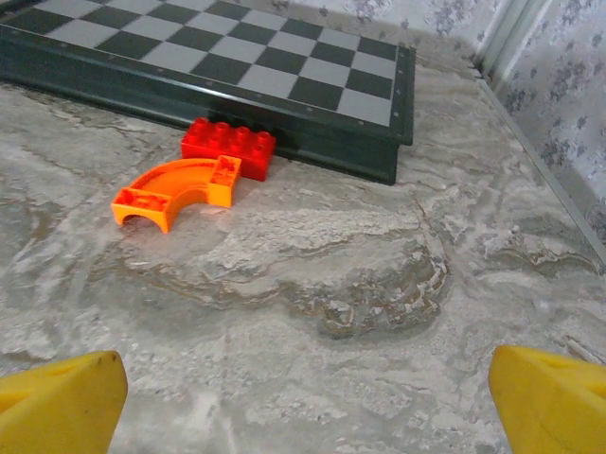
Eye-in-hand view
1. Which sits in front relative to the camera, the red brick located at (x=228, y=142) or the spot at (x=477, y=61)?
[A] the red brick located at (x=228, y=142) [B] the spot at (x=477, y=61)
A
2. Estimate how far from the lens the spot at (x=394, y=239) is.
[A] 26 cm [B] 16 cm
A
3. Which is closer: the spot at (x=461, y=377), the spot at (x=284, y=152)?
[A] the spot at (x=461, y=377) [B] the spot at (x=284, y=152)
A
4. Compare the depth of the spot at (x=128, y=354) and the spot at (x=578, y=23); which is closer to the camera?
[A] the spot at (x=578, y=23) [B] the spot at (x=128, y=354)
B
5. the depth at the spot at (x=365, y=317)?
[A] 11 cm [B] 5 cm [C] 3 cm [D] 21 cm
D
